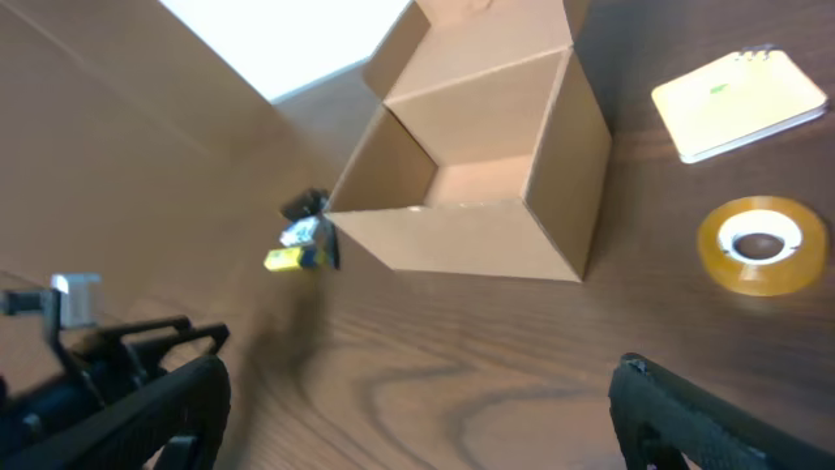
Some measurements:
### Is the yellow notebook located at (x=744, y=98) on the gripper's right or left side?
Right.

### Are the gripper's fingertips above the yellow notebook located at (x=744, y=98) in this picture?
No.

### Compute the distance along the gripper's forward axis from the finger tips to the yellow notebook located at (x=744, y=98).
Roughly 230 millimeters.

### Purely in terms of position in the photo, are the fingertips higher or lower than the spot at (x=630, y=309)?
Lower.

